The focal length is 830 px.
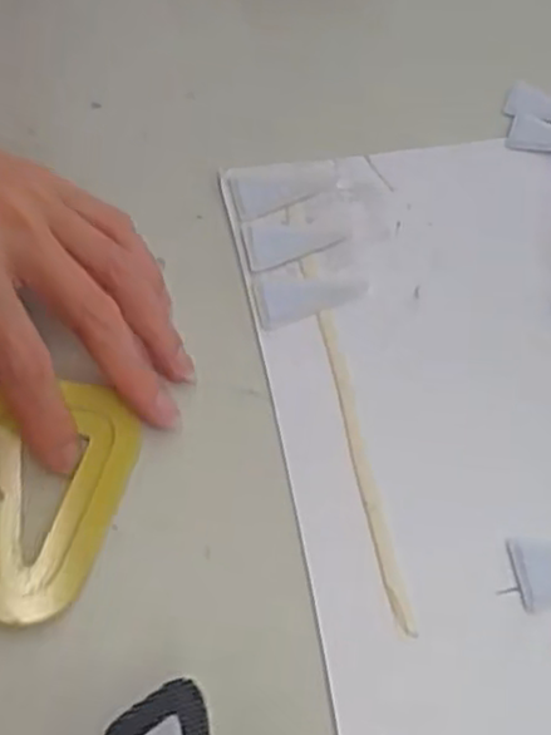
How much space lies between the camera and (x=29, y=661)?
0.30 metres

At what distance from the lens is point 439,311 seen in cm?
36.4

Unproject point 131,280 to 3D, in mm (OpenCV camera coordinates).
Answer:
(-56, -35, 322)

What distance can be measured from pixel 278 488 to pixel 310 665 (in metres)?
0.06

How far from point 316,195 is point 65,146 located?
0.12 m

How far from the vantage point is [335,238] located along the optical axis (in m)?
0.38

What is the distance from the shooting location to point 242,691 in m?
0.30

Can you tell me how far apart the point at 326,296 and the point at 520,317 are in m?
0.08

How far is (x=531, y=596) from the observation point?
0.32 m

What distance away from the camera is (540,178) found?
0.40 metres

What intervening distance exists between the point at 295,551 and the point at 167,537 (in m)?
0.05

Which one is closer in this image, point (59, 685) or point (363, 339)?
point (59, 685)

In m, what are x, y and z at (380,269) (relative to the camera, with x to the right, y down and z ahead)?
(0.047, -0.045, 0.369)

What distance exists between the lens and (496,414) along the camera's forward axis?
0.34m

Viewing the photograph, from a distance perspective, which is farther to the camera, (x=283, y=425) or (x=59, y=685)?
(x=283, y=425)

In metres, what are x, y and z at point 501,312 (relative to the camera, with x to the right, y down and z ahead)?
(0.099, -0.025, 0.362)

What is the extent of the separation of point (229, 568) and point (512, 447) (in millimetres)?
120

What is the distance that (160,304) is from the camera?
33.7 cm

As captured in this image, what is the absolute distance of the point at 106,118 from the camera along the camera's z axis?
40.2 centimetres
